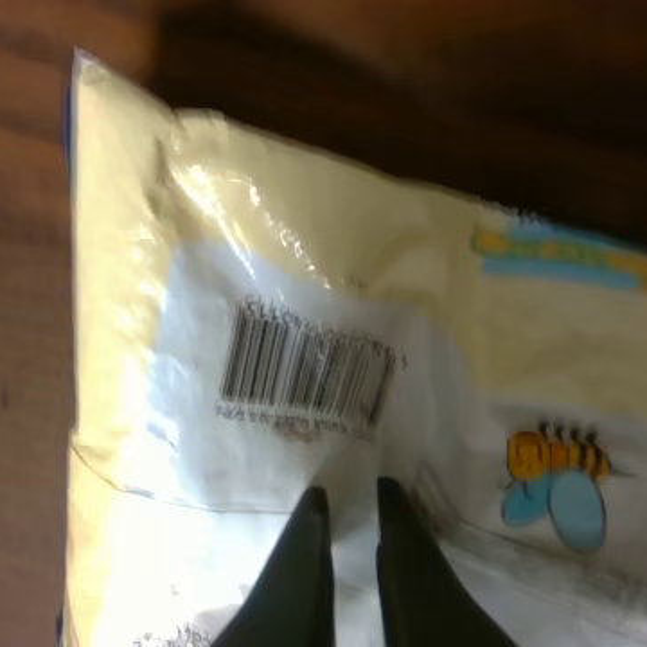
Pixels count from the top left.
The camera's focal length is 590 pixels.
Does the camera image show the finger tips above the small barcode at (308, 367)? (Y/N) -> N
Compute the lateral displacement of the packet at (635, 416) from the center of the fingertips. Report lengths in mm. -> 51 millimetres to the right
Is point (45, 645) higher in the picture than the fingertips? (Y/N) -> N
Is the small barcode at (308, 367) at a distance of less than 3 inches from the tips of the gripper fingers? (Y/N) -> Y
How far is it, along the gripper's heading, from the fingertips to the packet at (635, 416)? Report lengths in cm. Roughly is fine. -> 1 centimetre
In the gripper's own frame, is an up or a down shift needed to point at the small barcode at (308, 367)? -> up
